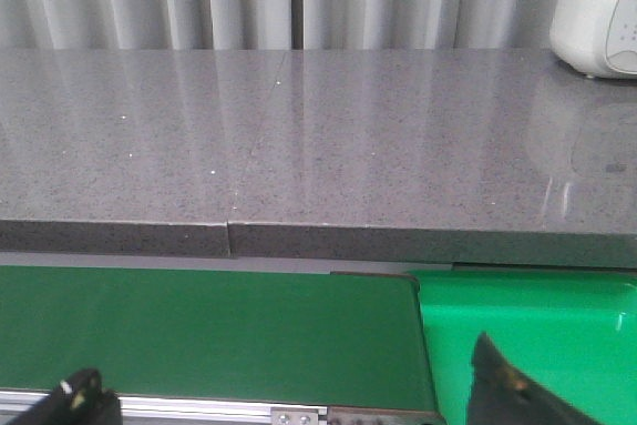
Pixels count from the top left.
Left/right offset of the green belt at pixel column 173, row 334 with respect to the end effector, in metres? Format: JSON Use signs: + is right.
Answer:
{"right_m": -0.091}
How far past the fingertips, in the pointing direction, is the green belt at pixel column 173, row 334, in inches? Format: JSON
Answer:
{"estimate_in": 11.6}
